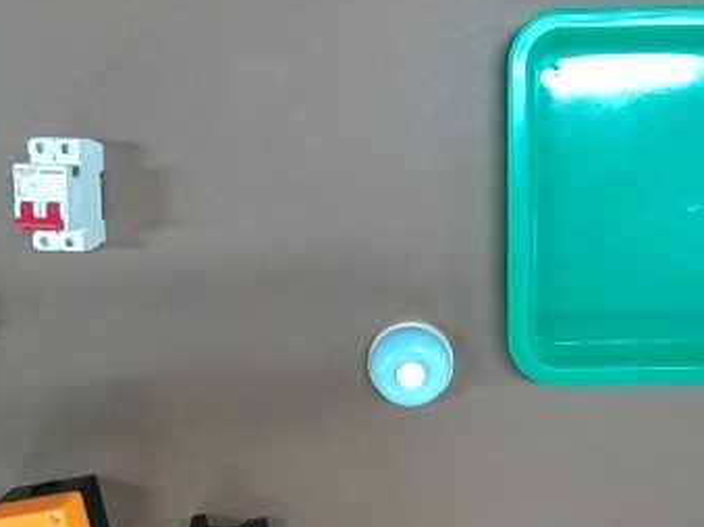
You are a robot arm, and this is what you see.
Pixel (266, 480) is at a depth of 64 cm.
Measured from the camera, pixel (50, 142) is 57 cm away.
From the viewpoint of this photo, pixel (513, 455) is 62 cm away.
